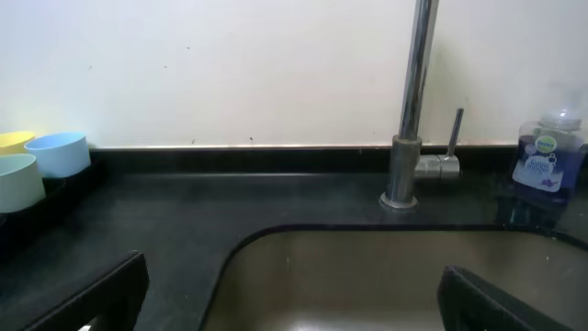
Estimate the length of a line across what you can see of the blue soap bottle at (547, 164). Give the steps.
Actual span ≈ 13.3 cm
Edges: (540, 203), (558, 108)
Span in the image = √((558 − 540)² + (203 − 108)²) = 97 px
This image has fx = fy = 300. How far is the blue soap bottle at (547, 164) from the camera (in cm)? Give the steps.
Depth = focal length × actual span ÷ span in the image = 300 × 13.3 ÷ 97 = 41.1 cm
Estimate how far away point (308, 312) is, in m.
0.274
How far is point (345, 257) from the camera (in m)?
0.331
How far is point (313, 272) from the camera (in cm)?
31.3
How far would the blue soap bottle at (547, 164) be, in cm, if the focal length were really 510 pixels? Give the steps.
Depth = focal length × actual span ÷ span in the image = 510 × 13.3 ÷ 97 = 69.9 cm
